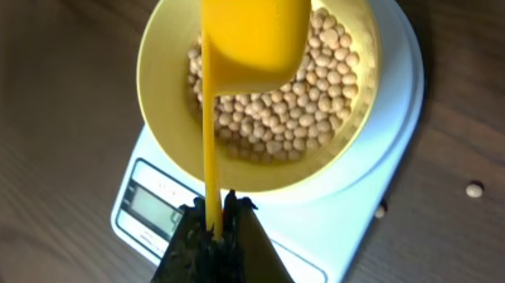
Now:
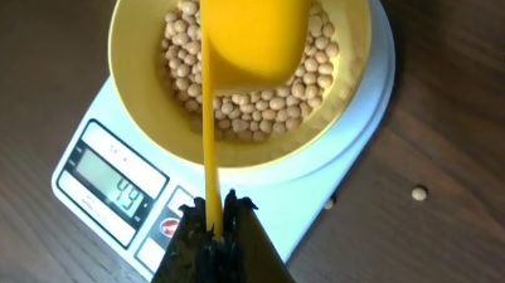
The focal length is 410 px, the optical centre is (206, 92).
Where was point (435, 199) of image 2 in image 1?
[492, 194]
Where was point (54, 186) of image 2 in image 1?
[114, 226]
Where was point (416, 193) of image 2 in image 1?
[470, 189]
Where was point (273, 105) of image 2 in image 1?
[303, 122]
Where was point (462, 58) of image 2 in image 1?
[496, 43]
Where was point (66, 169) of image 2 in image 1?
[122, 208]
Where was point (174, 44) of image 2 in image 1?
[200, 78]
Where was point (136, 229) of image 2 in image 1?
hidden
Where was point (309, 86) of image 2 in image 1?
[335, 98]
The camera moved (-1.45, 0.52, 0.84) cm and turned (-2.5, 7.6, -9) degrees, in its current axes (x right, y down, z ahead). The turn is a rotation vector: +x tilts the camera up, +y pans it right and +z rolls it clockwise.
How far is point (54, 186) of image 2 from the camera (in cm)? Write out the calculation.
Match in image 1: (114, 226)
Lens distortion: small
Without the rotation = (114, 226) rotated by (2.5, -7.6, 9) degrees = (37, 191)
Shift in x = 37 − 54 = -17 px
Pixels from centre = 37 − 206 = -169 px
Depth = (focal length × move right − pixels from centre × move ahead) / shift = (410 × (-1.45) − (-169) × 0.84) / (-17) = (-594.5 − (-141.96)) / (-17) = -452.54 / (-17) = 26.6 cm
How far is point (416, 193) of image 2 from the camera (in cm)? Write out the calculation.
Match in image 1: (470, 189)
Lens distortion: small
Without the rotation = (470, 189) rotated by (2.5, -7.6, 9) degrees = (382, 197)
Shift in x = 382 − 416 = -34 px
Pixels from centre = 382 − 206 = 176 px
Depth = (focal length × move right − pixels from centre × move ahead) / shift = (410 × (-1.45) − 176 × 0.84) / (-34) = (-594.5 − 147.84) / (-34) = -742.34 / (-34) = 21.8 cm
